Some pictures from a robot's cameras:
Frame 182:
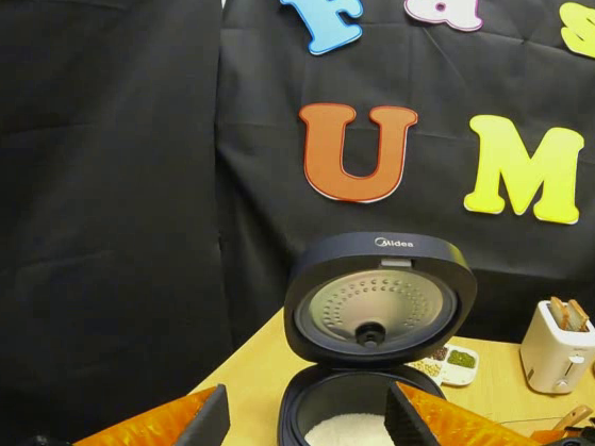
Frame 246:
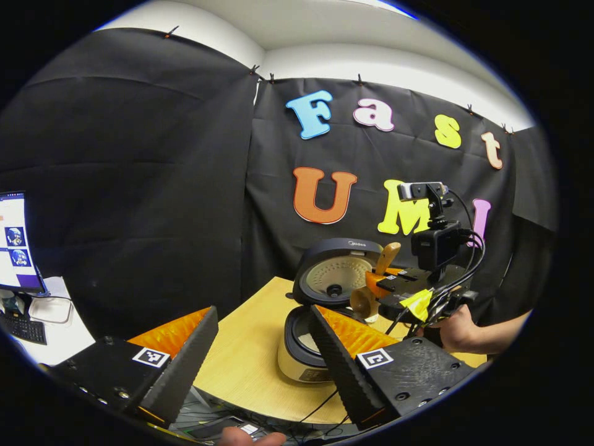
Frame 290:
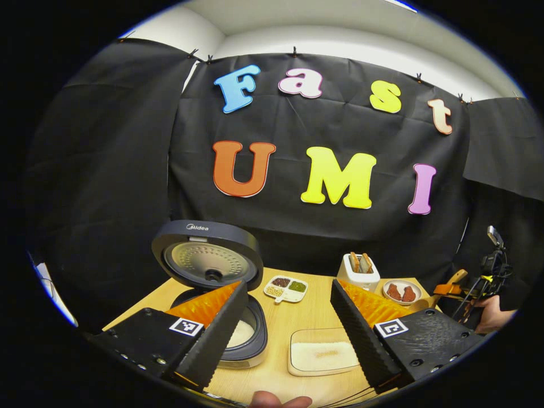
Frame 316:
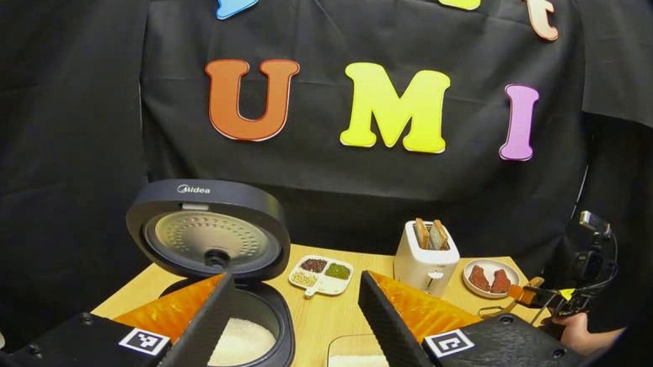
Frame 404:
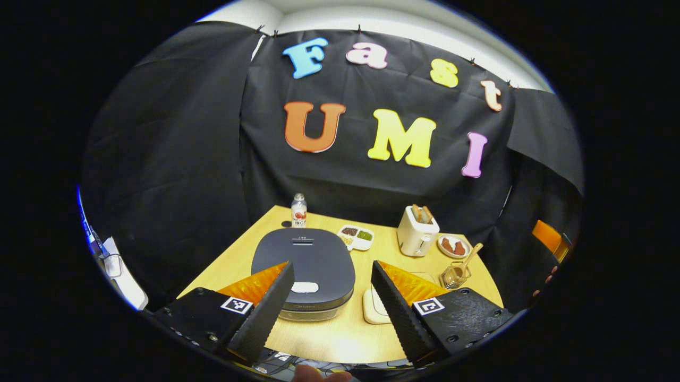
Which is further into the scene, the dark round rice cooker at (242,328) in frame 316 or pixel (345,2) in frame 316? Pixel (345,2) in frame 316.
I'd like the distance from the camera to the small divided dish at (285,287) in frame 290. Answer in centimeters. 64.0cm.
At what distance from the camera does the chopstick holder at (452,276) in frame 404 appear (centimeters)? 39.0cm.
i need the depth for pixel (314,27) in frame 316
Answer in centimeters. 73.5cm.
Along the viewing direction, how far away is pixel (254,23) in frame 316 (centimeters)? 73.4cm.
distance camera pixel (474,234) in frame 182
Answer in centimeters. 82.9cm.
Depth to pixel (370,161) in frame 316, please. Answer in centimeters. 85.4cm.
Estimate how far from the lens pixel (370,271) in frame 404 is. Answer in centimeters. 51.8cm.
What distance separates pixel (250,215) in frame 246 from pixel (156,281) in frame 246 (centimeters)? 62.7cm.
